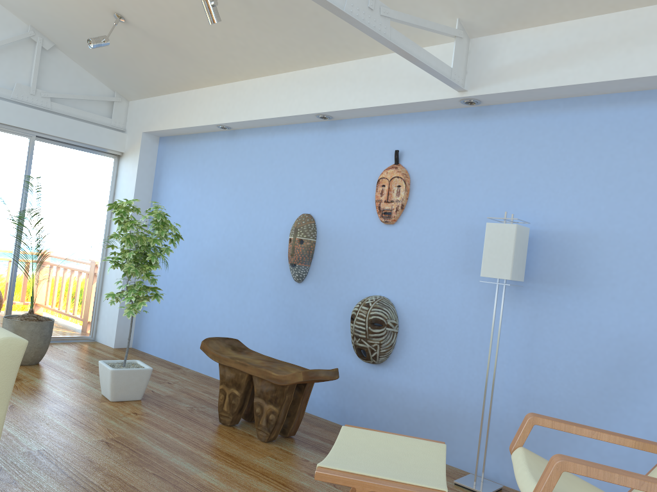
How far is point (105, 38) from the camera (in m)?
4.473
